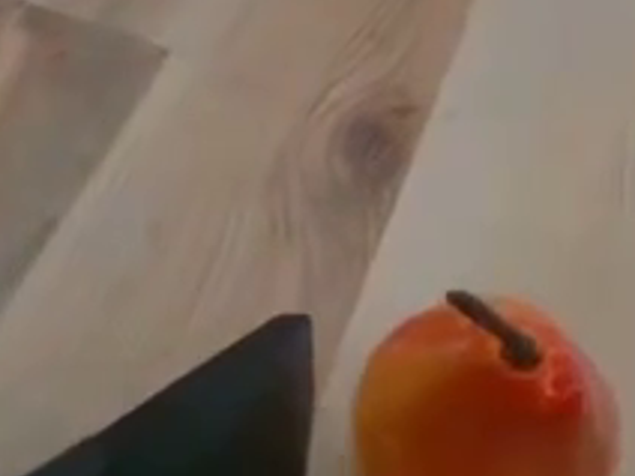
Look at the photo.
Where in the image do you see the red-orange fruit, and how far from the camera (in centimetres)?
486,435, 10.8cm
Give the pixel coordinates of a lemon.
not in view
Looking at this photo, what's the depth of the surface at 253,166?
around 15.8cm
